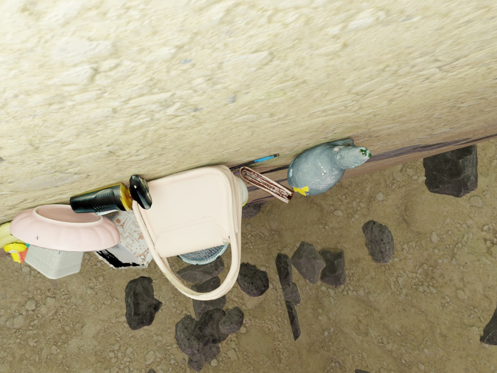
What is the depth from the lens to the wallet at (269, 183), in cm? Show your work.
Edge pixels: (239, 170), (291, 198)
True size across the line of sight ≈ 12.6 cm
Size in the image = √((291 - 239)² + (198 - 170)²) = 59 px
Focal length ≈ 480 px
Distance = focal length × true size / size in the image = 480 × 12.6 / 59 = 102.5 cm
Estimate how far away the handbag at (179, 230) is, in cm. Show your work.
Edge pixels: (198, 167), (198, 300)
True size across the line of sight ≈ 23.8 cm
Size in the image = 300 - 167 = 133 px
Distance = focal length × true size / size in the image = 480 × 23.8 / 133 = 85.9 cm
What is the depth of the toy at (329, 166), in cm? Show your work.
Edge pixels: (292, 188), (353, 141)
True size across the line of sight ≈ 15.6 cm
Size in the image = √((353 - 292)² + (188 - 141)²) = 77 px
Distance = focal length × true size / size in the image = 480 × 15.6 / 77 = 97.2 cm
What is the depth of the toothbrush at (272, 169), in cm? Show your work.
Edge pixels: (260, 173), (288, 165)
True size across the line of sight ≈ 7.0 cm
Size in the image = √((288 - 260)² + (173 - 165)²) = 29 px
Distance = focal length × true size / size in the image = 480 × 7.0 / 29 = 115.9 cm
